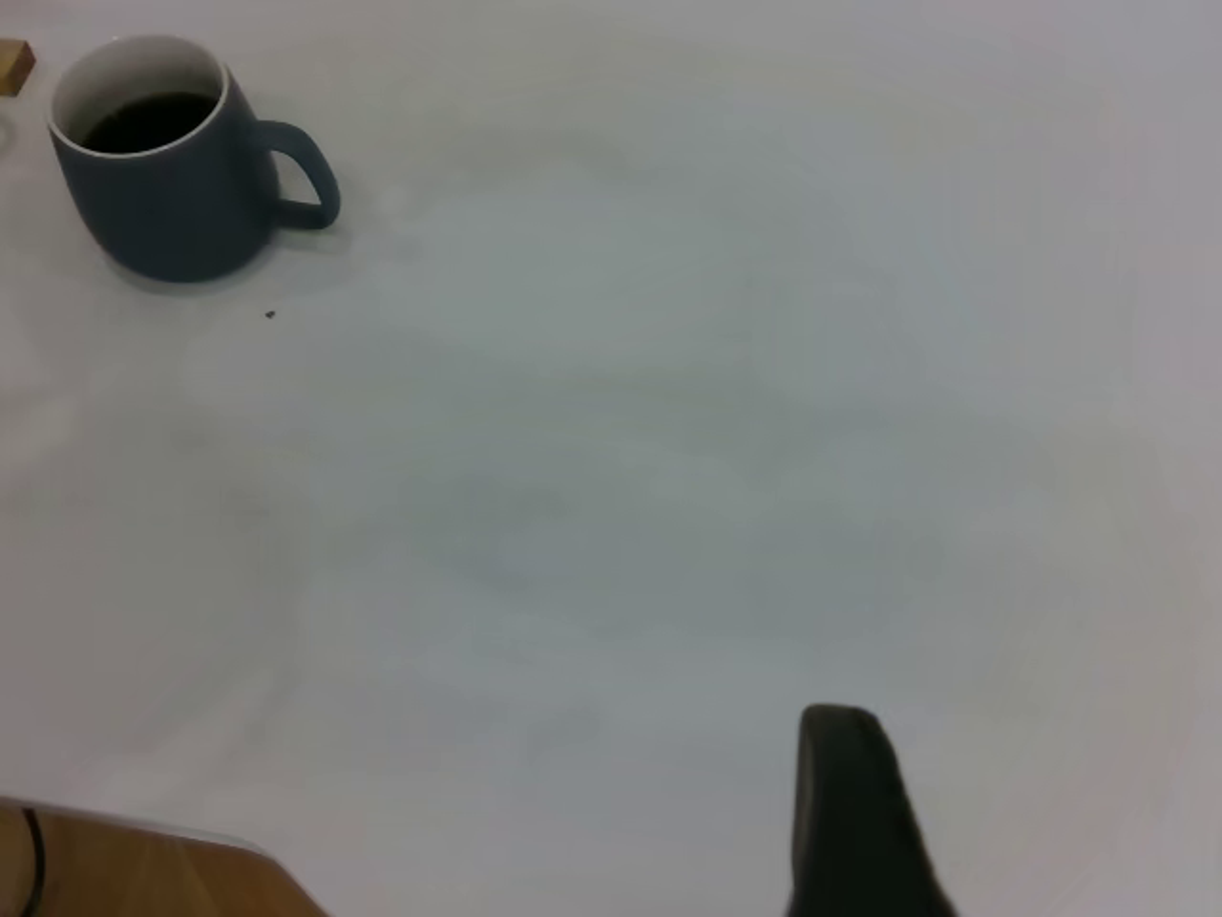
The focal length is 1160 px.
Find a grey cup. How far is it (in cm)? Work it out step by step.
Location: (163, 172)
Edge pixels: (74, 204), (255, 117)
Apparent size = sqrt((255 - 74)^2 + (204 - 117)^2) = 201 px
Physical size ≈ 9.7 cm
Depth = focal length * physical size / apparent size = 1160 * 9.7 / 201 = 56.0 cm
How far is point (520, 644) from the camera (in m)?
0.497
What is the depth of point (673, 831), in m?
0.459
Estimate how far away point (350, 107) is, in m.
0.656
